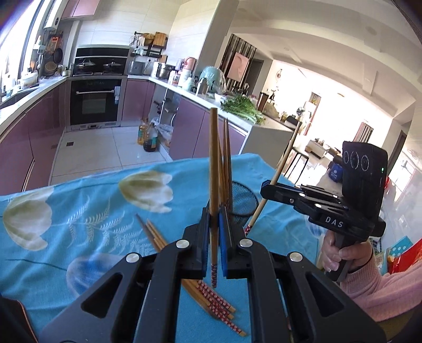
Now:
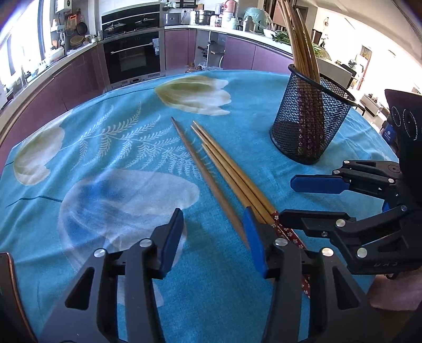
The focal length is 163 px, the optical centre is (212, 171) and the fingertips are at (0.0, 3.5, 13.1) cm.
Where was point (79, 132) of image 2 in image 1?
[65, 213]
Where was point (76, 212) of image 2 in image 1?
[80, 278]
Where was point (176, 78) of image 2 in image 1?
[133, 173]
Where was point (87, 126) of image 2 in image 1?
[71, 210]
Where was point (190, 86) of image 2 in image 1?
[143, 183]
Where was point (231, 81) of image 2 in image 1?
[175, 174]
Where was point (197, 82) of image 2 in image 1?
[149, 178]
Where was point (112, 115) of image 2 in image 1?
[89, 206]
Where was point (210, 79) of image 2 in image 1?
[159, 173]
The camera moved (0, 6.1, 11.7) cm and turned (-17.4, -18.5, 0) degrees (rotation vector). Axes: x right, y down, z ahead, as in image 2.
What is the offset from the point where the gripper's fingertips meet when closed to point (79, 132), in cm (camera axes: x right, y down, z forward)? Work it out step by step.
Match in image 1: (65, 213)
Lens distortion: too large to triangulate
Estimated depth ≈ 17.1 cm
Right of the camera ≈ -19.1 cm
Down from the camera ≈ -5.6 cm
From the fingertips = (right, down, depth) - fingertips = (-19.1, -5.6, 17.1) - (0.0, 3.5, 13.1) = (-19.1, -9.1, 4.0) cm
If I closed now, would that point be between the fingertips? no
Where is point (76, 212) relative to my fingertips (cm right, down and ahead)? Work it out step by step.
Match in image 1: (80, 278)
Lens distortion: too large to triangulate
Estimated depth ≈ 11.3 cm
Right of the camera ≈ -13.3 cm
Down from the camera ≈ 4.0 cm
From the fingertips = (right, down, depth) - fingertips = (-13.3, 4.0, 11.3) - (0.0, 3.5, 13.1) = (-13.3, 0.5, -1.8) cm
If I closed now, would that point be between the fingertips? no
